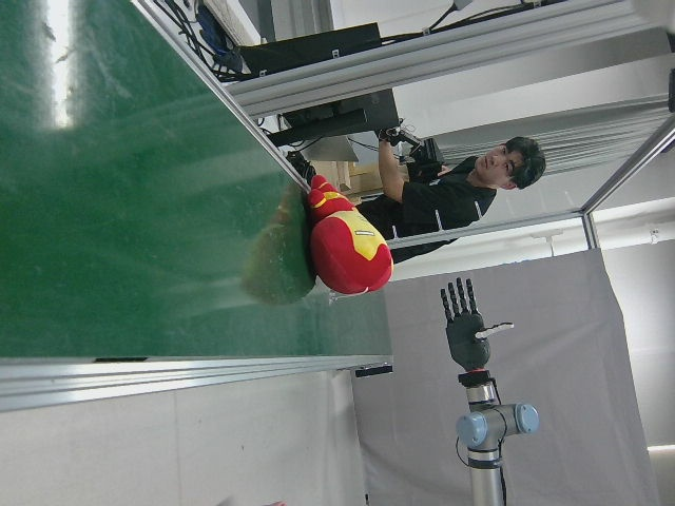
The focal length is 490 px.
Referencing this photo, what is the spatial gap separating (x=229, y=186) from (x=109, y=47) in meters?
0.173

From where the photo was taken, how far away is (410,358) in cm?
177.5

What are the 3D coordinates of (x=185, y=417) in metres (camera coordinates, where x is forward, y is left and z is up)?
(0.698, 0.221, -0.236)

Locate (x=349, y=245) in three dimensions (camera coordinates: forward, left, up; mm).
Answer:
(685, -15, 12)

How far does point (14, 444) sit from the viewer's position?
425 mm

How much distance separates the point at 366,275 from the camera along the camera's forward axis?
2.303 ft

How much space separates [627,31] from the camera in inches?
24.88

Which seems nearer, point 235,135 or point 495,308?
point 235,135

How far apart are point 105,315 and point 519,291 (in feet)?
5.390

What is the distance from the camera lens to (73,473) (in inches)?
19.00

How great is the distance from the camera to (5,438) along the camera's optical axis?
1.371ft

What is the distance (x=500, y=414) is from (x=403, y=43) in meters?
0.960

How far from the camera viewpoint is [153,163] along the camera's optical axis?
33.1 centimetres

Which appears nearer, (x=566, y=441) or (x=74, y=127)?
(x=74, y=127)

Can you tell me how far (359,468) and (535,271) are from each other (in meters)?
0.930

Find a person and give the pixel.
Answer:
(455,195)

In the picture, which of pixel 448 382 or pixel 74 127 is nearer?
pixel 74 127

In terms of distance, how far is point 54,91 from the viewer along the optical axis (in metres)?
0.250
